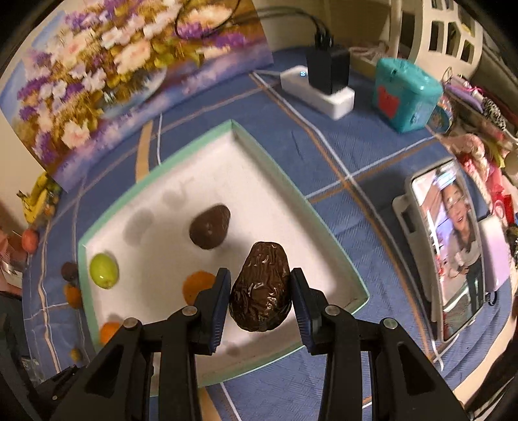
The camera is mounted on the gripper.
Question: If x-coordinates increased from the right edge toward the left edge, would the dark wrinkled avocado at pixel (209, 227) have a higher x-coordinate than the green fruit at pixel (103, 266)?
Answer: No

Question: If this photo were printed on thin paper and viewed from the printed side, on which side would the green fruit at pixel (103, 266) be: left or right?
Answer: Left

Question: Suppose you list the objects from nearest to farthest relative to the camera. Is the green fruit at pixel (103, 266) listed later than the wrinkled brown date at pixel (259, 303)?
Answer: Yes

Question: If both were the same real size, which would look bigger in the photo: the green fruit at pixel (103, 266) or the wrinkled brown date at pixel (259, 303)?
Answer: The wrinkled brown date

